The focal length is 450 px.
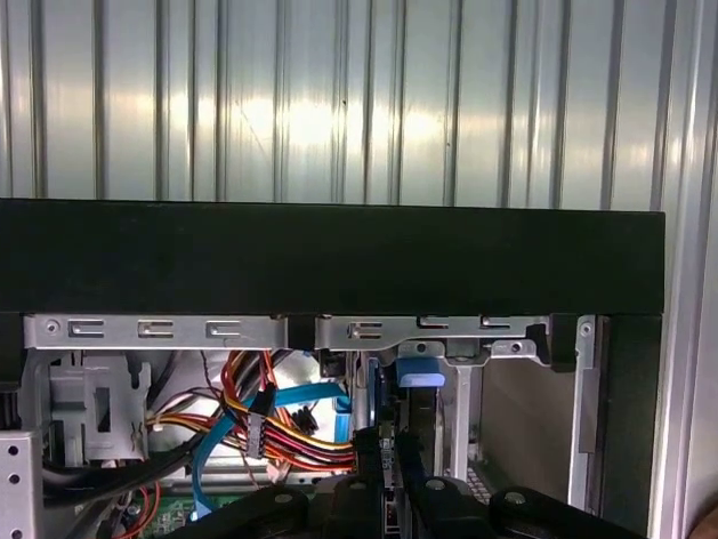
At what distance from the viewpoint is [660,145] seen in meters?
0.336

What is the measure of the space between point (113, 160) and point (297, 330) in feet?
0.754

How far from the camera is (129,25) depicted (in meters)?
0.297

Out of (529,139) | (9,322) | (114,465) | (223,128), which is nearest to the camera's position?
(9,322)

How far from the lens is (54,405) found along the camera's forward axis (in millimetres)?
298

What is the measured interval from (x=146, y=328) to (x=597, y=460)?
16.3cm

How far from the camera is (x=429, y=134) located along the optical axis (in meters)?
0.321

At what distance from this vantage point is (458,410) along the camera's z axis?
0.171 metres

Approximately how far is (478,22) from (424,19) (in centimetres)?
4.0

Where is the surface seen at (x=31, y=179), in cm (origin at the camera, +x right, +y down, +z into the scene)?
(-21.9, -6.0, 29.9)

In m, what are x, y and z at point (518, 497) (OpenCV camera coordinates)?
(0.037, 0.052, 0.102)

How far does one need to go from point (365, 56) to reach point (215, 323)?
0.788 ft

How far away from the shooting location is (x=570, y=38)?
327mm

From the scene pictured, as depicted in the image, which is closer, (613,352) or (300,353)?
(613,352)

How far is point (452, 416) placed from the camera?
6.90 inches

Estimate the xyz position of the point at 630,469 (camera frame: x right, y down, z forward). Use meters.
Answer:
(0.096, 0.071, 0.158)

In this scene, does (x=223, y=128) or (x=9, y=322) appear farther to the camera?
(x=223, y=128)

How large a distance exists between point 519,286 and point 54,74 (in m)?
0.321

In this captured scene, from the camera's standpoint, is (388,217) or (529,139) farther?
(529,139)

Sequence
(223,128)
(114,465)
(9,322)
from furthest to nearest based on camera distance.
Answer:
1. (223,128)
2. (114,465)
3. (9,322)

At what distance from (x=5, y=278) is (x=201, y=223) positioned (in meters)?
0.063

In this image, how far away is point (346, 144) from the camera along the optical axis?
12.46 inches

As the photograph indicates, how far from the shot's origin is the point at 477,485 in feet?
0.974
